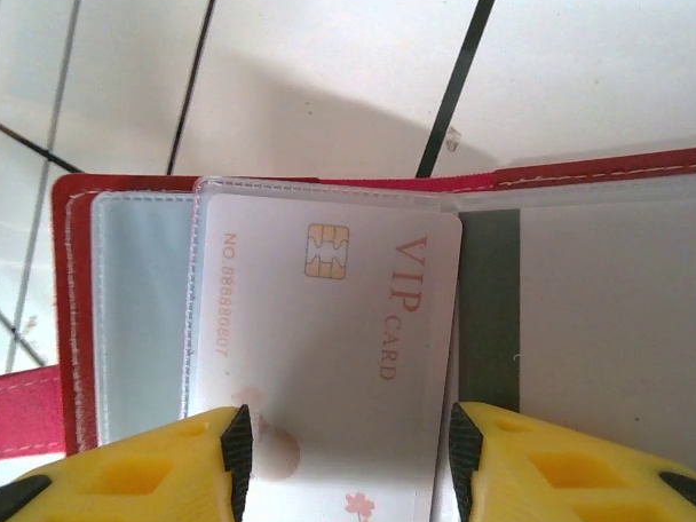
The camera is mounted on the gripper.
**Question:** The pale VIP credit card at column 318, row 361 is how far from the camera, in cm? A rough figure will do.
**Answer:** 9cm

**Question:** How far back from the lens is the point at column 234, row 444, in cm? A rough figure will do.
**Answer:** 8cm

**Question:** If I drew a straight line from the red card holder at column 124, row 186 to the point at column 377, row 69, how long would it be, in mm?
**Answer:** 70mm

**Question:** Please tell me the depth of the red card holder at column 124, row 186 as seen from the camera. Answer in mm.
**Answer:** 96mm

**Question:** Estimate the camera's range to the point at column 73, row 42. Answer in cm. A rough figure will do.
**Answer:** 21cm

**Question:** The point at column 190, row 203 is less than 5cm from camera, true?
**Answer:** no

